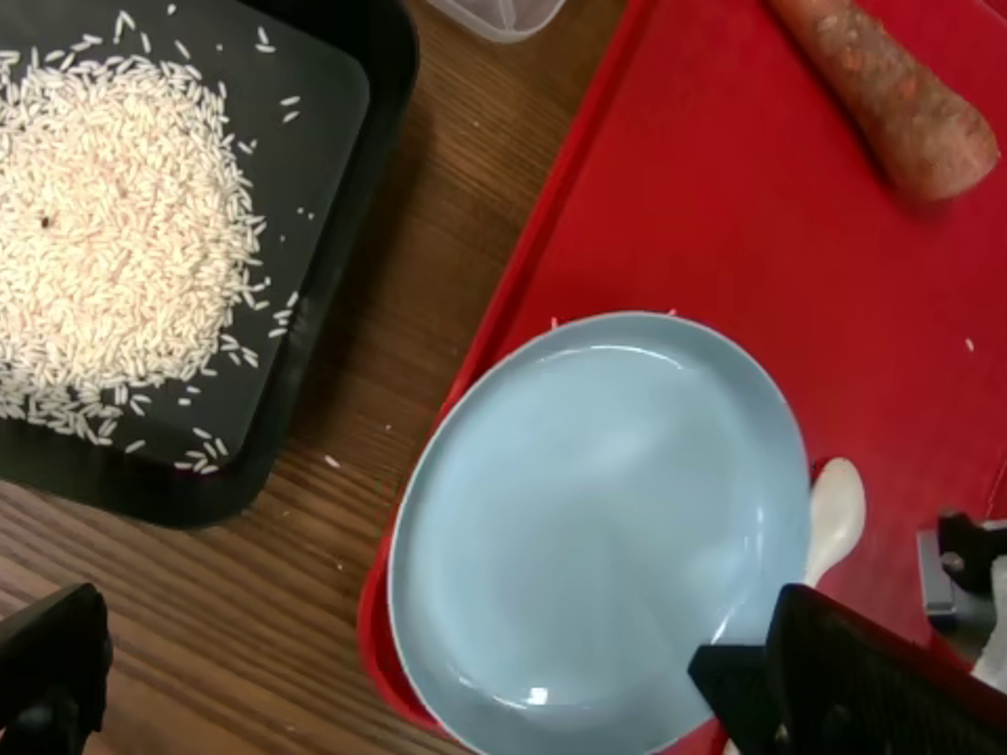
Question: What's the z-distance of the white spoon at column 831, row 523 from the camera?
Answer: Close to 31.1 cm.

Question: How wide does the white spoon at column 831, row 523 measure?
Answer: It's about 2.3 cm across.

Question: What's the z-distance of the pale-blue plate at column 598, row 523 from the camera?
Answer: I'd estimate 28.8 cm.

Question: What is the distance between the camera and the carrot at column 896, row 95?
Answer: 27.9 cm or so.

